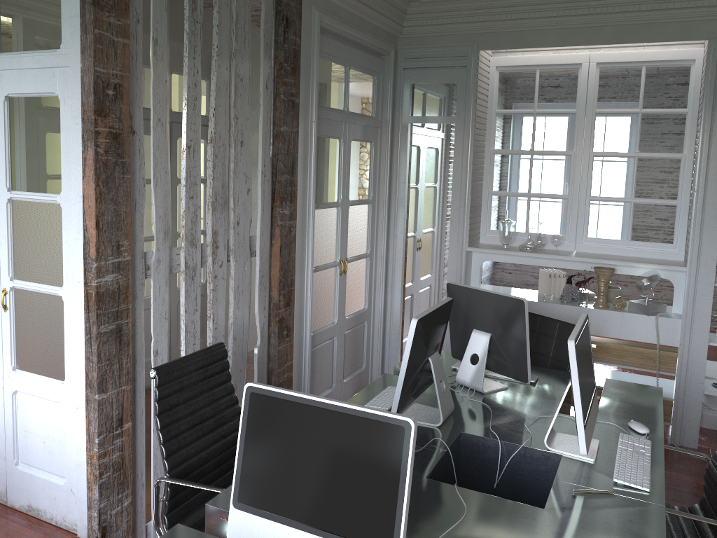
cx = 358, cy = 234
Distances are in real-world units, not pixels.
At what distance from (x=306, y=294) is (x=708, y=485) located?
2.27 metres

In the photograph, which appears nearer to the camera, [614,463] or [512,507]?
[512,507]

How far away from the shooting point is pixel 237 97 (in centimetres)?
313

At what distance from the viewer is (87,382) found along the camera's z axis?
2.44m

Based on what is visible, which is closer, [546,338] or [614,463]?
[614,463]

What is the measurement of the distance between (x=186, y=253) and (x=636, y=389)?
7.58ft

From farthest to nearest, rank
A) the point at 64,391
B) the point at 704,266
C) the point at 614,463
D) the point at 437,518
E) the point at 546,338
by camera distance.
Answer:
the point at 704,266
the point at 546,338
the point at 64,391
the point at 614,463
the point at 437,518

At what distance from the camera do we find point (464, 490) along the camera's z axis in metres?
2.07

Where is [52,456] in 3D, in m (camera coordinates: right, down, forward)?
(-1.48, 1.08, 3.00)

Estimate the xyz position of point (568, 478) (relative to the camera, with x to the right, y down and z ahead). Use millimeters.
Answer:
(738, 857, 2181)

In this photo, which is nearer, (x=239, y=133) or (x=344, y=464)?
(x=344, y=464)

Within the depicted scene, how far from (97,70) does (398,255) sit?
3.05 meters

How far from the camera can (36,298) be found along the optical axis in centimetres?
296

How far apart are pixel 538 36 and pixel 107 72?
122 inches

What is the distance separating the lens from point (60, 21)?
273 cm

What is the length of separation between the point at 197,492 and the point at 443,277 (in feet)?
14.0

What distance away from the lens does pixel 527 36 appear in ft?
14.4

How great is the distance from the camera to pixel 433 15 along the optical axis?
455 centimetres

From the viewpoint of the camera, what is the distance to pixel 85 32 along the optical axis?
89.7 inches

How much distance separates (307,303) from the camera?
3.83 metres

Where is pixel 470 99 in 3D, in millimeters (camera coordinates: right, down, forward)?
(824, -992, 4576)

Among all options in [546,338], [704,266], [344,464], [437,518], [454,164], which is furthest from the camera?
[454,164]

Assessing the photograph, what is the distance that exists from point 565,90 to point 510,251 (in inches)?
50.1
